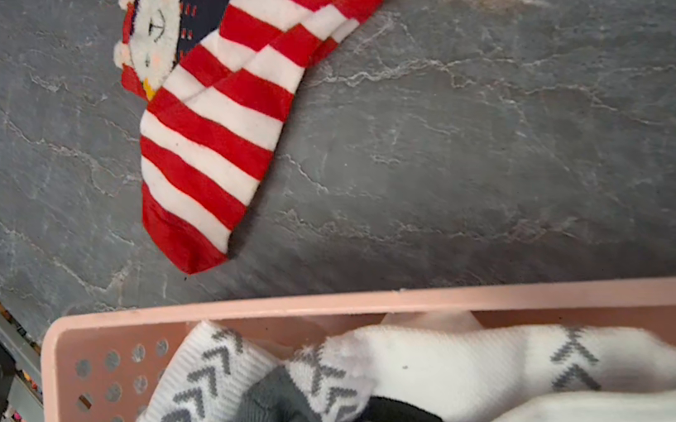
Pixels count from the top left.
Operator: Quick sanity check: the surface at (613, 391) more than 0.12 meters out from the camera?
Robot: Yep.
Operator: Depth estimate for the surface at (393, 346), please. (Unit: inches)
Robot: Depth: 7.6 inches.
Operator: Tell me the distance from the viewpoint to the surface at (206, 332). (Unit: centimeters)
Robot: About 21.2 centimeters.
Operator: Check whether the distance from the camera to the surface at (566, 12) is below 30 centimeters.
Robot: Yep.
